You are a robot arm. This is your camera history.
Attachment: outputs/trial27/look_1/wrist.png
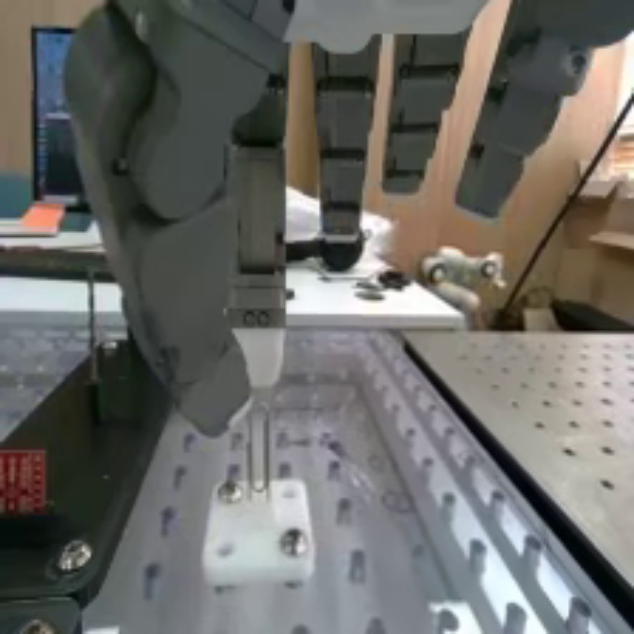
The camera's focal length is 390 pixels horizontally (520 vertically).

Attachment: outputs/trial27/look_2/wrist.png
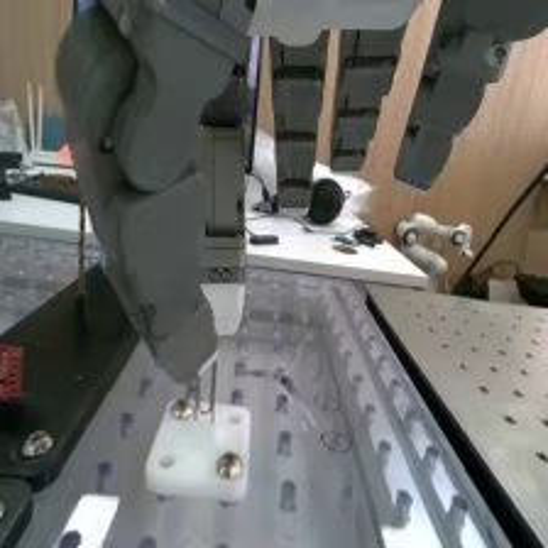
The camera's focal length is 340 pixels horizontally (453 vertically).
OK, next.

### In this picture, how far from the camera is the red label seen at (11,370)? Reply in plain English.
13.7 centimetres.

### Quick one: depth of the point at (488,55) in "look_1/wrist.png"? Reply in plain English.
Roughly 266.7 centimetres from the viewpoint.

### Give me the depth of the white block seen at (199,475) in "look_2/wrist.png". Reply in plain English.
Looks like 12.8 centimetres.

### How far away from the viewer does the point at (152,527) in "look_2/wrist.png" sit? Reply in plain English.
Its depth is about 11.6 centimetres.

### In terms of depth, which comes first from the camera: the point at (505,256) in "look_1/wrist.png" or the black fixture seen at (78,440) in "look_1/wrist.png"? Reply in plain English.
Should be the black fixture seen at (78,440) in "look_1/wrist.png".

